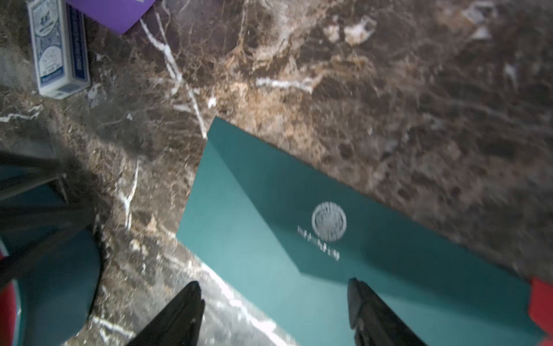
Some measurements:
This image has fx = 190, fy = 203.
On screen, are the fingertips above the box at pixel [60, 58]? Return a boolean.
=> False.
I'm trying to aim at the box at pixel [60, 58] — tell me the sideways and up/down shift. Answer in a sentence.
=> The alignment correction needed for the box at pixel [60, 58] in the gripper frame is 21.9 centimetres to the left and 10.2 centimetres up.
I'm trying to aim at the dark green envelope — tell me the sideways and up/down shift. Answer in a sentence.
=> The alignment correction needed for the dark green envelope in the gripper frame is 1.4 centimetres to the left and 0.6 centimetres up.
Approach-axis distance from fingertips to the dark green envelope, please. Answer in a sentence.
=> The dark green envelope lies ahead of the gripper tips, along the gripper axis, by 5.7 centimetres.
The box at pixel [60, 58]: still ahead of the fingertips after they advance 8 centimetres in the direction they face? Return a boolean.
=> true
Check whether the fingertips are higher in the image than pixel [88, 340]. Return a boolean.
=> True.
